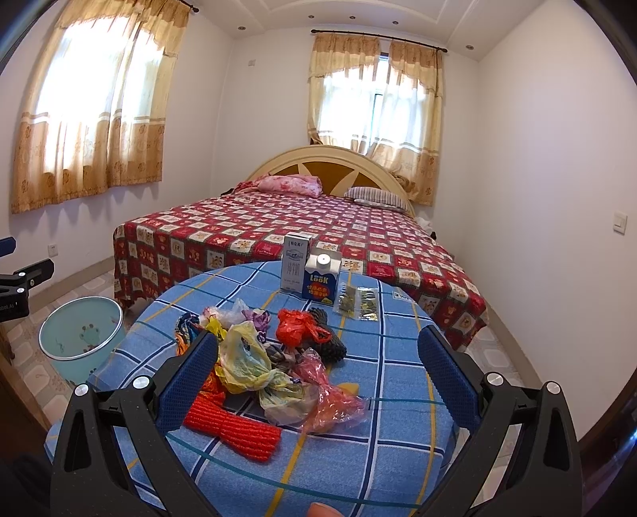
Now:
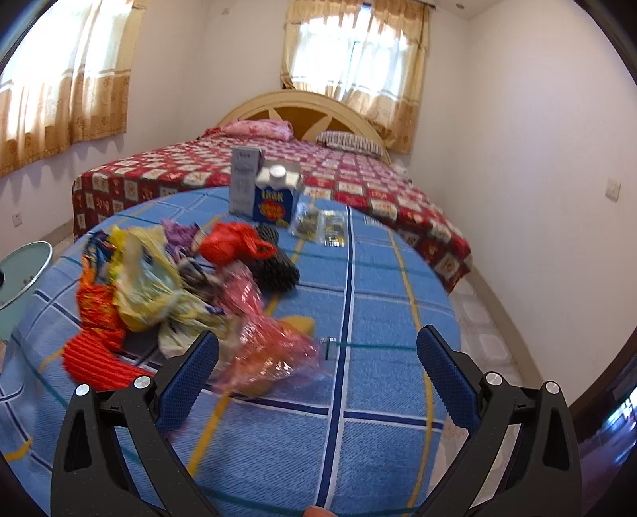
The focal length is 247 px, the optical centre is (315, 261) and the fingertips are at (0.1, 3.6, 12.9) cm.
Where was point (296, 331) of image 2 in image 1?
[350, 393]
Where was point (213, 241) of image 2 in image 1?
[288, 330]
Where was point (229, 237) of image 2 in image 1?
[297, 326]
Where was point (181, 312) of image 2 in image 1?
[276, 383]
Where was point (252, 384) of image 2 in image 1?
[323, 426]
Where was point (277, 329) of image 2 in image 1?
[340, 393]
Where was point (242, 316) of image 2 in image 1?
[314, 385]
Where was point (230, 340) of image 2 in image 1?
[306, 399]
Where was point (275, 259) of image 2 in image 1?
[330, 342]
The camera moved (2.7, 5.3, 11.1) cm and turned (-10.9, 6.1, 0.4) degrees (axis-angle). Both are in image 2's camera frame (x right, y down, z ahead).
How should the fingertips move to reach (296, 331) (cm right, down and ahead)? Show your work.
Same point in image 1: (350, 393)
Lens distortion: too large to triangulate
Depth by eye: about 17.0 cm
Right of the camera: about -1.3 cm
Down from the camera: about 5.0 cm
Offset = (right, down, depth) - fingertips = (-1.3, 5.0, 17.0) - (0.1, 3.6, 12.9) = (-1.4, 1.4, 4.1) cm
If I closed now, would that point be between the fingertips? no
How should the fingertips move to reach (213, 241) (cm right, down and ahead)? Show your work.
Same point in image 1: (288, 330)
Lens distortion: too large to triangulate
Depth by eye: about 22.9 cm
Right of the camera: about -10.1 cm
Down from the camera: about -2.0 cm
Offset = (right, down, depth) - fingertips = (-10.1, -2.0, 22.9) - (0.1, 3.6, 12.9) = (-10.2, -5.6, 10.0) cm
If I closed now, would that point be between the fingertips? no
